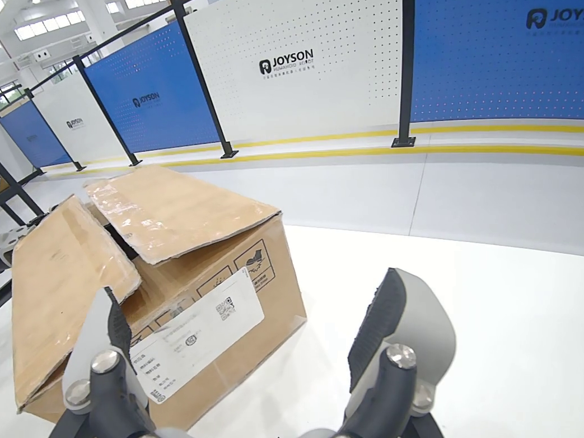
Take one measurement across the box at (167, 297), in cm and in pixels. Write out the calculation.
True span: about 30.3 cm
Edges: (13, 287), (303, 306)
Apparent span = sqrt((303 - 13)^2 + (306 - 287)^2) = 291 px
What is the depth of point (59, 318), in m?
0.21
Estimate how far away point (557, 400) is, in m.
0.21
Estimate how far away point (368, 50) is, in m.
1.58
